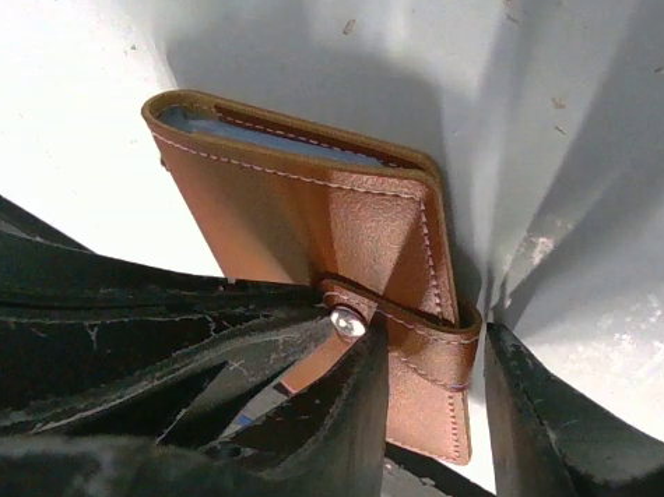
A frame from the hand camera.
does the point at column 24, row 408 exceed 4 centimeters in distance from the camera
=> yes
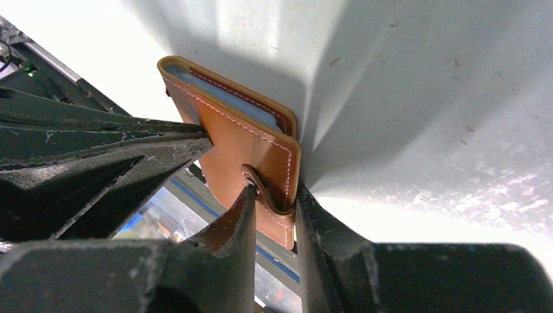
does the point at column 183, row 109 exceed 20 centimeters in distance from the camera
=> no
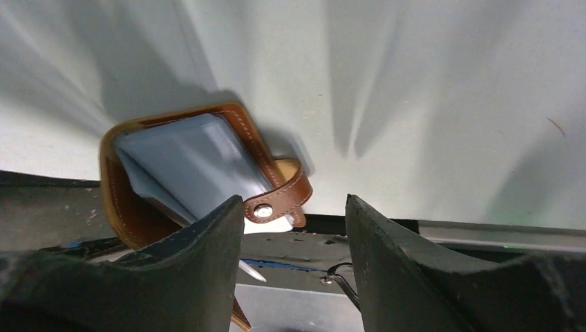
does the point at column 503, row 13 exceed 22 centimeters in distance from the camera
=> no
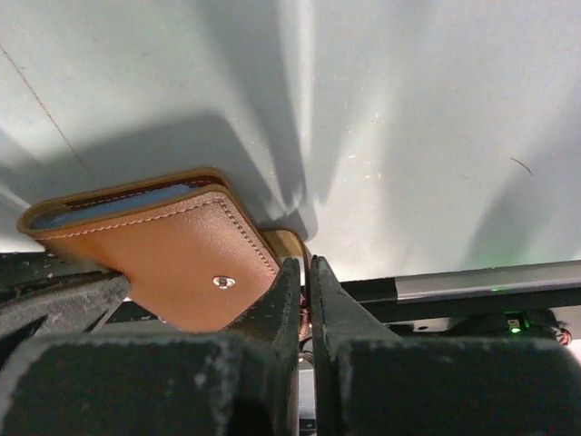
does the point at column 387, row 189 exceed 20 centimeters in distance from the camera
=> no
